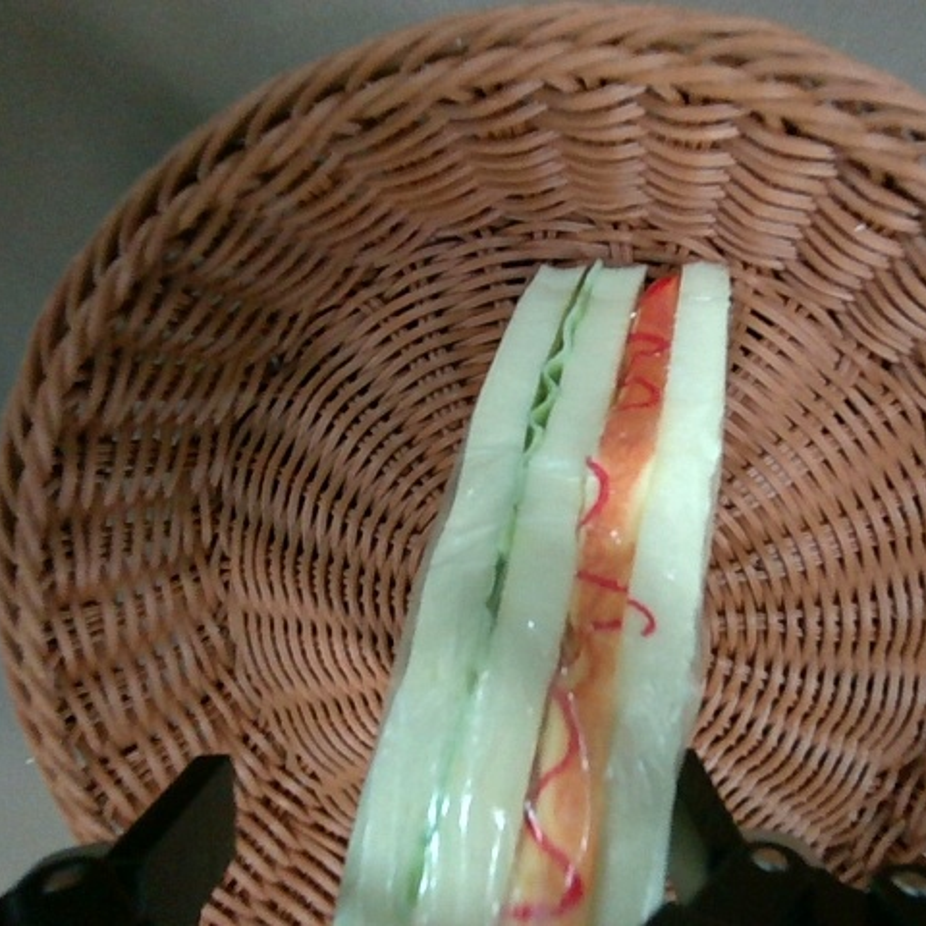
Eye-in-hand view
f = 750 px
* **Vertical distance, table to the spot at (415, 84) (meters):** 0.053
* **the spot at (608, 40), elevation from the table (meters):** 0.051
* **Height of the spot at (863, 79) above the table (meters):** 0.052
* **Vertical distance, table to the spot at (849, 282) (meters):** 0.025
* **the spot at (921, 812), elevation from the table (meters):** 0.021
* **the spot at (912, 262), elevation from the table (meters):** 0.038
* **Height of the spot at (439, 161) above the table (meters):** 0.036
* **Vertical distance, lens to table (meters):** 0.210
